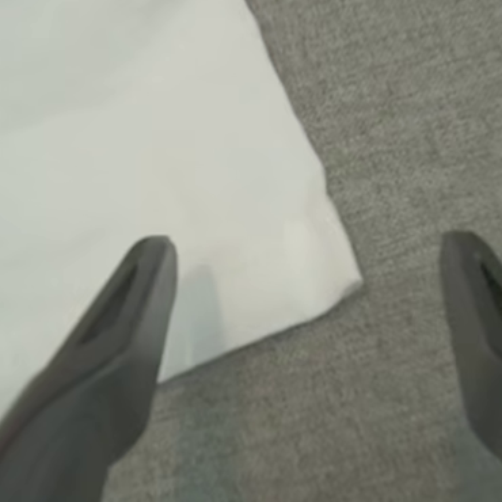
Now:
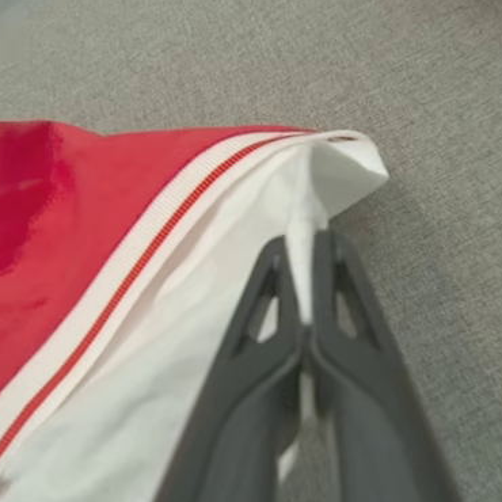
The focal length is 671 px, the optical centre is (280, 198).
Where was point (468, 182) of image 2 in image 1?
out of view
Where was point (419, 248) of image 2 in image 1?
out of view
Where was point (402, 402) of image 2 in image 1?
on the gripper
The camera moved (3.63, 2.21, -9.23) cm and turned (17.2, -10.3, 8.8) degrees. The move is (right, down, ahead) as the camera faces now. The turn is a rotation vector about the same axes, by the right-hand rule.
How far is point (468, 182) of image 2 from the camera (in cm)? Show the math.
Match in image 1: out of view, so can't triangulate
Depth by eye ~ 18.8 cm
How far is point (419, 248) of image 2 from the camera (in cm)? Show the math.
Match in image 1: out of view, so can't triangulate
Depth by eye ~ 18.3 cm
